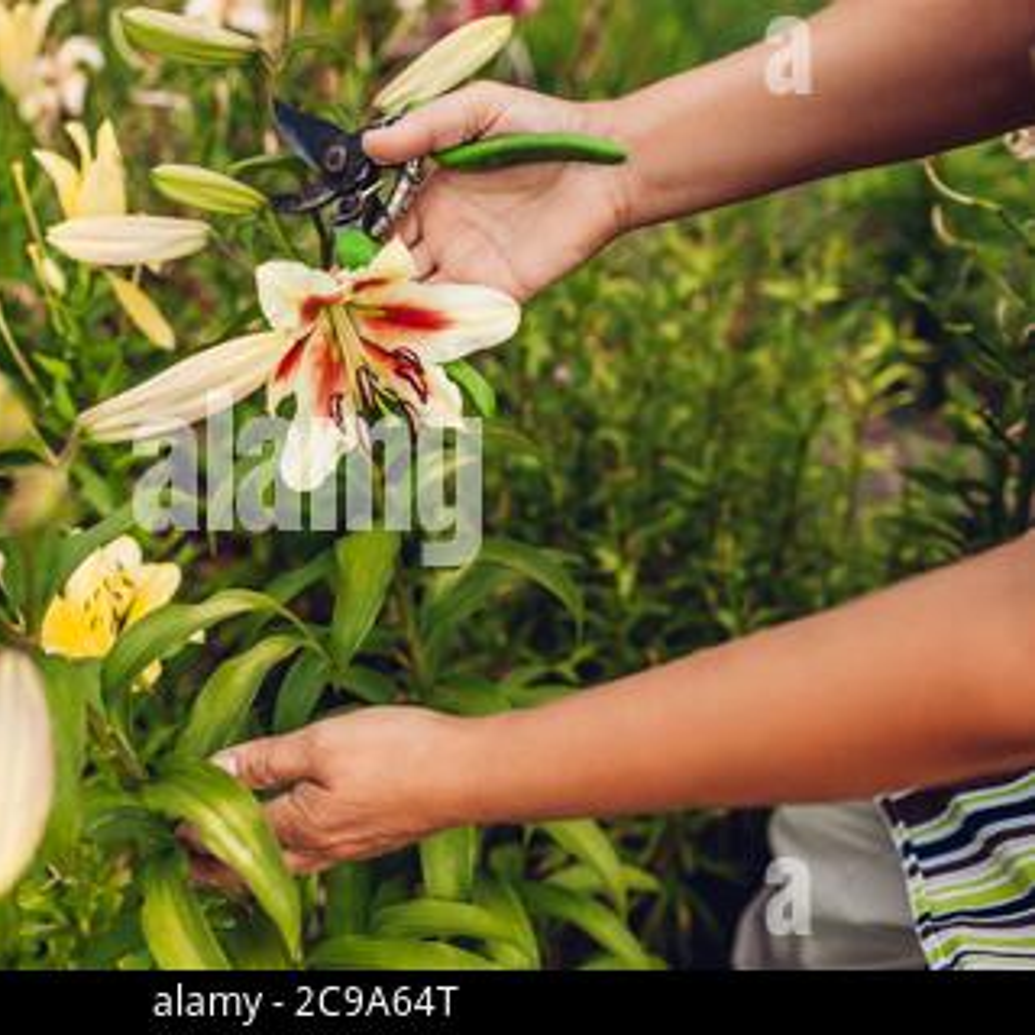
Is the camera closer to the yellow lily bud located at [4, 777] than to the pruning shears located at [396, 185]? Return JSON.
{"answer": true}
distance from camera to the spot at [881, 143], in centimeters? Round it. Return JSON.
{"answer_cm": 146}
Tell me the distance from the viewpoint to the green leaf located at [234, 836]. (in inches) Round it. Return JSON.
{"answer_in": 50}
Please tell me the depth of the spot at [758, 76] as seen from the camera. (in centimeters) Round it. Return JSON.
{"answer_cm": 145}
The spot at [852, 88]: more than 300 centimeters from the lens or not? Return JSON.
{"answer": false}
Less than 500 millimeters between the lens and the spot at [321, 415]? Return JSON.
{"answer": false}
